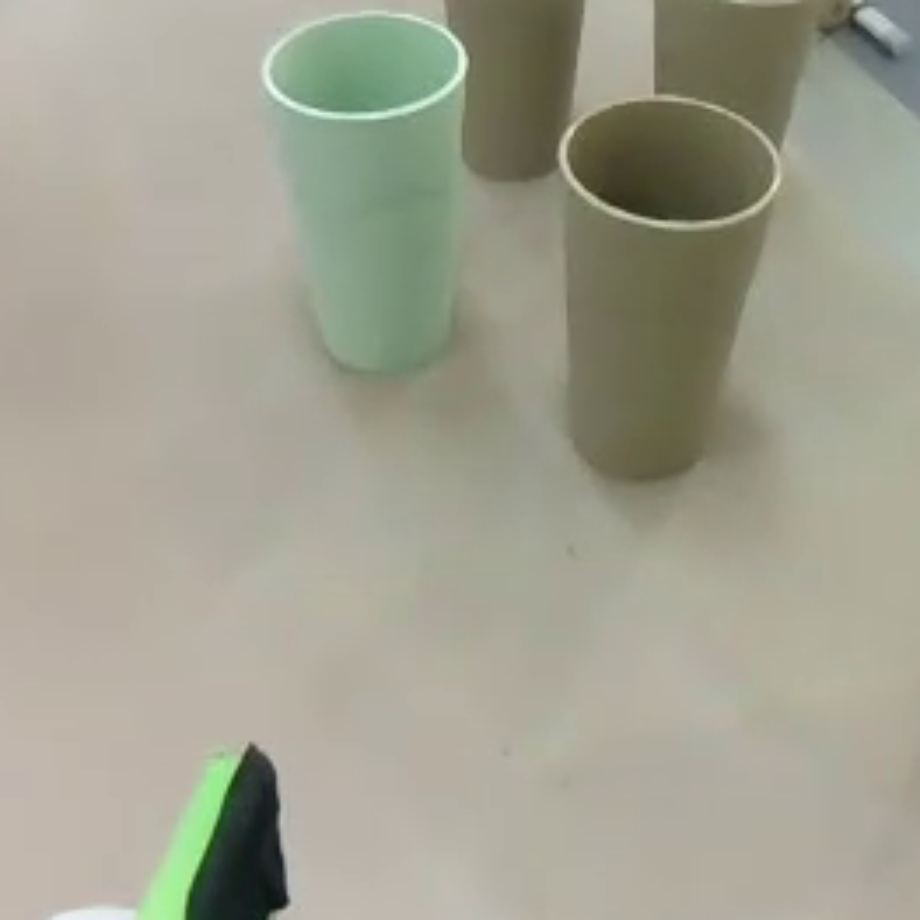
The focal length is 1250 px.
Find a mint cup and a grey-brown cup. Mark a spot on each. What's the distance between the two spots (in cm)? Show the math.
Mint cup: at (383, 166), depth ≈ 51.7 cm
Grey-brown cup: at (673, 176), depth ≈ 53.1 cm
Offset across the image ≈ 12.3 cm
Depth offset = 53.1 - 51.7 = 1.4 cm
Total distance = sqrt(offset across the image^2 + depth offset^2) = sqrt(12.3^2 + 1.4^2) = 12.4 cm
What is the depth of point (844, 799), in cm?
46.5
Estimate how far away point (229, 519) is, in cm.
55.5
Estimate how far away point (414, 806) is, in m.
0.46
